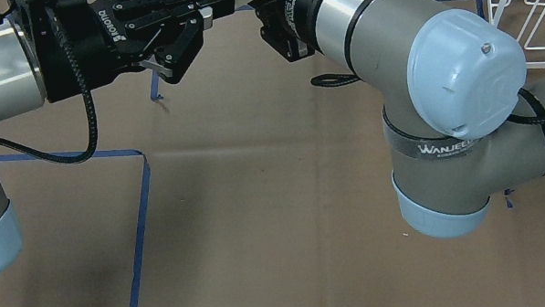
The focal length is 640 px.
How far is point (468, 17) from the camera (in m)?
0.415
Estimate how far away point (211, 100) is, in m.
0.923
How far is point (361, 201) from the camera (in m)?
0.845
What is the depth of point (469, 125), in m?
0.415
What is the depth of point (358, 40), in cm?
45.3
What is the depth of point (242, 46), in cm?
95.6
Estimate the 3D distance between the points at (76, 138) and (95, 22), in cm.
43.9
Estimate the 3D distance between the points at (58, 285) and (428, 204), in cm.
54.8
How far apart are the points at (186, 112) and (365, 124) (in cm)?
25.7
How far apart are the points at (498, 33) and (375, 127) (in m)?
0.495
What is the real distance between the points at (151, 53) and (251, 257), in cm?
36.0
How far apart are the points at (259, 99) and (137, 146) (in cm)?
18.5
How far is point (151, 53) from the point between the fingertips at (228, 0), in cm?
9.4
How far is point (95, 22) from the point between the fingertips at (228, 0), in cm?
13.3
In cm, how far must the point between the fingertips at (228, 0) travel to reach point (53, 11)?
18.6
